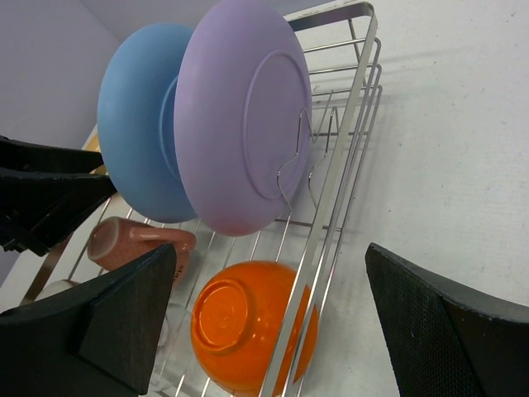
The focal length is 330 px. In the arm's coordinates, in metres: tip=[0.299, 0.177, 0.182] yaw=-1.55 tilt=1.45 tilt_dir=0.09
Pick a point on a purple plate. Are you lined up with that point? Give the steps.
Purple plate: at (243, 88)
Spot straight below the gripper: (368, 317)
Gap right in the image: about -0.019 m
Gap up in the image: about 0.115 m
Image right, in the arm's axes = (cos(yaw), sin(yaw)) = (cos(-1.55), sin(-1.55)) = (0.021, -1.000)
Image up, in the arm's axes = (-sin(yaw), cos(yaw)) = (1.000, 0.021)
Move = gap right * image right + gap up * image up = -0.019 * (0.021, -1.000) + 0.115 * (1.000, 0.021) = (0.115, 0.021) m
New position = tip + move = (0.299, 0.177) + (0.115, 0.021) = (0.414, 0.198) m
Length of the move = sqrt(0.115^2 + 0.021^2) = 0.117 m
Lined up (within 0.02 m)? 0.117 >= 0.02, so no
